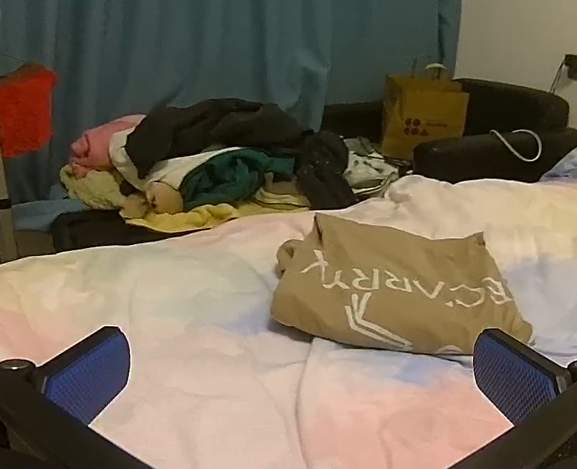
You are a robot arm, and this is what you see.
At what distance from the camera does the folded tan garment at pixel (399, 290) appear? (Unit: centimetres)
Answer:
56.7
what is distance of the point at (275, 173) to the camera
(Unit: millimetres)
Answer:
1452
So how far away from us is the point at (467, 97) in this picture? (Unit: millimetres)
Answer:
1764
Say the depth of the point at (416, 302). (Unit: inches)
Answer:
21.6
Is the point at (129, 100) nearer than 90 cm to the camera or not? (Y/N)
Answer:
N
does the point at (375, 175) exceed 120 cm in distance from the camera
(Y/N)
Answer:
Y
